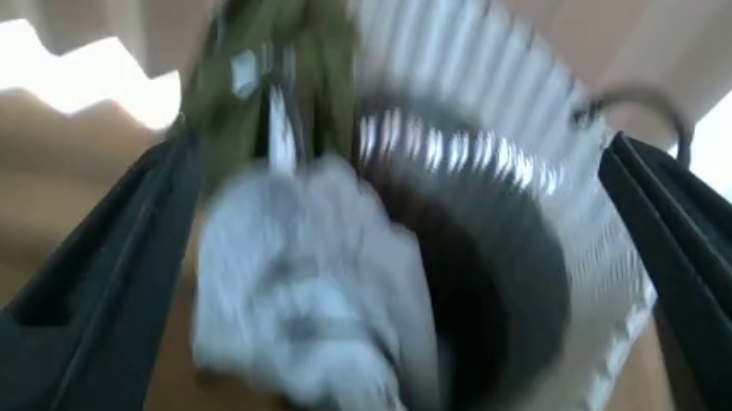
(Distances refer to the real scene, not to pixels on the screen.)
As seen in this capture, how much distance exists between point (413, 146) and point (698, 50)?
0.452m

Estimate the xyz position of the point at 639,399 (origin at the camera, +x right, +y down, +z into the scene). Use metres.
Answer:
(0.409, 0.290, 0.829)

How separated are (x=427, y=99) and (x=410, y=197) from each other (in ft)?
0.557

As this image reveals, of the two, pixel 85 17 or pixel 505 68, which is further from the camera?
pixel 85 17

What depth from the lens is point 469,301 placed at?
773 mm

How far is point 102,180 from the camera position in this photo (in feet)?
2.721

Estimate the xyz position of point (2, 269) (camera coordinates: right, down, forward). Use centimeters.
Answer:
(-48.6, 8.5, 73.6)

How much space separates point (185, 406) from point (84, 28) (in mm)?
615

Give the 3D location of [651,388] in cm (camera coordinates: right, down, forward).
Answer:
(43.4, 27.7, 84.3)

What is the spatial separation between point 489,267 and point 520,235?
0.305 ft

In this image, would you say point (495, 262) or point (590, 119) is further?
point (495, 262)

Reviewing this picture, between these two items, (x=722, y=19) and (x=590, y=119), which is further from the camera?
(x=722, y=19)

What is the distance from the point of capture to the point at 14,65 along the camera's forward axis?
0.906 metres

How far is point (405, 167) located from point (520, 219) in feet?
0.656

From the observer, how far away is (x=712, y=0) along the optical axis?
74.0 cm

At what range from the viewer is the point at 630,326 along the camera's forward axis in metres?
0.404

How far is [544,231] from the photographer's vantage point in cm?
60.7

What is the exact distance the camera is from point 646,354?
875 millimetres

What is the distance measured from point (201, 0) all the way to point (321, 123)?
51.1 cm

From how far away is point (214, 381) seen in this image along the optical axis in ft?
2.337

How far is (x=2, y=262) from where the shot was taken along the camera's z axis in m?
0.741
